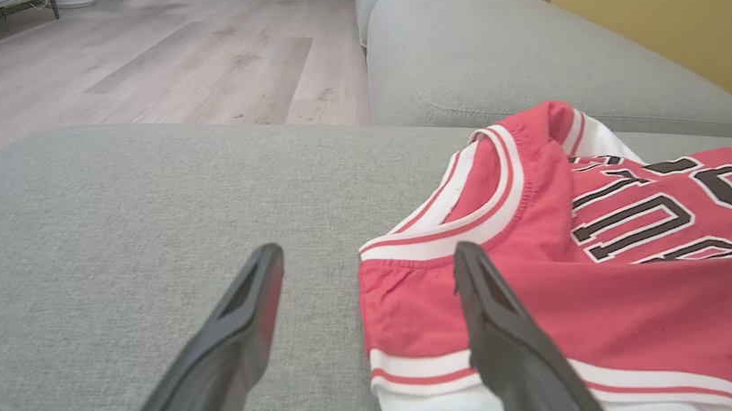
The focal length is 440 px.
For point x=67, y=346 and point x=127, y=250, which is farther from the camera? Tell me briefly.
Point x=127, y=250 lies farther out.
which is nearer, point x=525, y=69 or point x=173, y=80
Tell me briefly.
Looks like point x=525, y=69.
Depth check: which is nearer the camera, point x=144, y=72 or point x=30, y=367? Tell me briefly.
Point x=30, y=367 is nearer the lens.
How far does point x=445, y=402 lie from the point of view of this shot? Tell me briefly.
Maybe 17.8 cm.
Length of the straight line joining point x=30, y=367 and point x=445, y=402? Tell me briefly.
Straight line: 18.6 cm.
